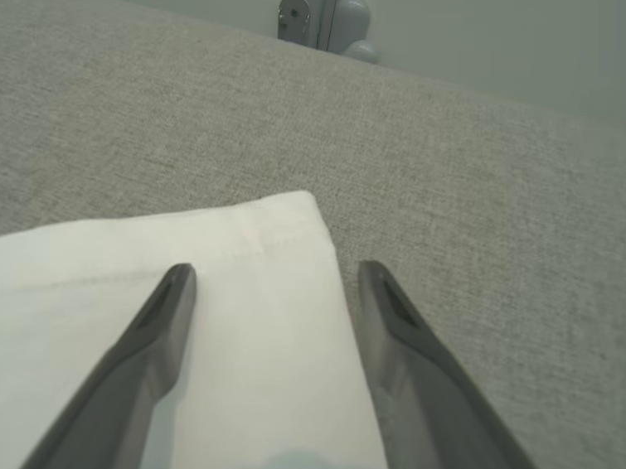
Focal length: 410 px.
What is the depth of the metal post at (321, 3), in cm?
43.8
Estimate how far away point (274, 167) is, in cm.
13.6
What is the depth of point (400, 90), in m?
0.176
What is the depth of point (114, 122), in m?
0.143
